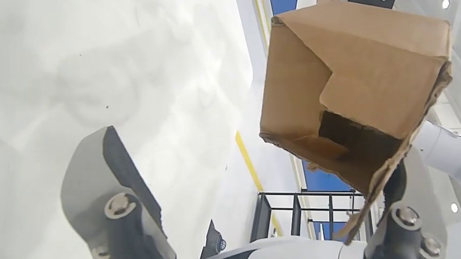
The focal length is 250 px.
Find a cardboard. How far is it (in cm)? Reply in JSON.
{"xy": [354, 79], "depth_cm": 10.5}
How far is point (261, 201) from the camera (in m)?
2.63
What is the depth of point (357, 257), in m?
0.44
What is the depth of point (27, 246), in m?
0.15
